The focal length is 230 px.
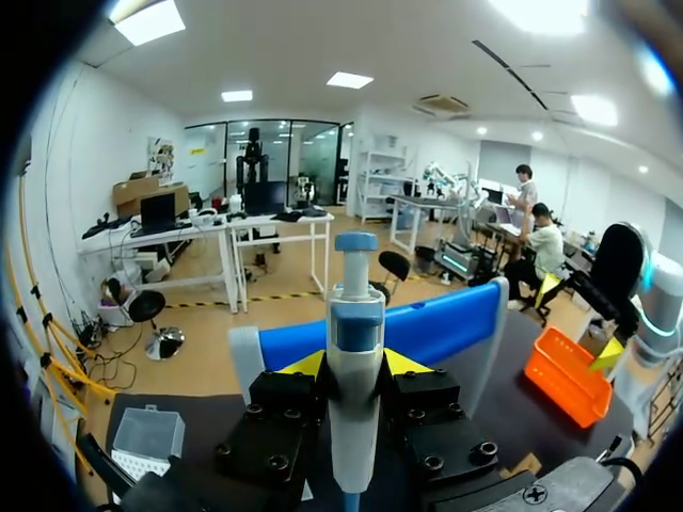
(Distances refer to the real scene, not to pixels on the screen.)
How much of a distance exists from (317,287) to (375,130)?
12.124ft

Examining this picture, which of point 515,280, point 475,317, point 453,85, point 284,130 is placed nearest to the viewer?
point 475,317

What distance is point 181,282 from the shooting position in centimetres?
165.2

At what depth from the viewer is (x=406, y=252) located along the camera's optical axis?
3.235 metres

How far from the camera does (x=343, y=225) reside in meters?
4.198

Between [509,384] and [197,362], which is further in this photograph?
[197,362]

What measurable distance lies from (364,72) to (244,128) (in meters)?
3.378

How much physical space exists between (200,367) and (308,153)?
5.353 metres

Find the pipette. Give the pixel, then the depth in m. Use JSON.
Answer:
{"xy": [355, 319], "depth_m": 0.085}

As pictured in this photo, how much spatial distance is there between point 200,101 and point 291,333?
5.155 meters

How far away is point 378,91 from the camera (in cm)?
304.6

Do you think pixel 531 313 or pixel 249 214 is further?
pixel 531 313

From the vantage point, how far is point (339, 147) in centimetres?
532.3

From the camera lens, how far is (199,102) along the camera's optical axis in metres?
2.822

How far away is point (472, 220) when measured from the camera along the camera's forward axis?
2.606m

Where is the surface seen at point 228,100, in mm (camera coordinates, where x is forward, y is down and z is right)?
(3152, -3365, -2496)

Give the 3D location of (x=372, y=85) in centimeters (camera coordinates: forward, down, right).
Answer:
(279.7, -292.9, 33.6)

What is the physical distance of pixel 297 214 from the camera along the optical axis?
1615 millimetres

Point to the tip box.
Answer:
(144, 435)
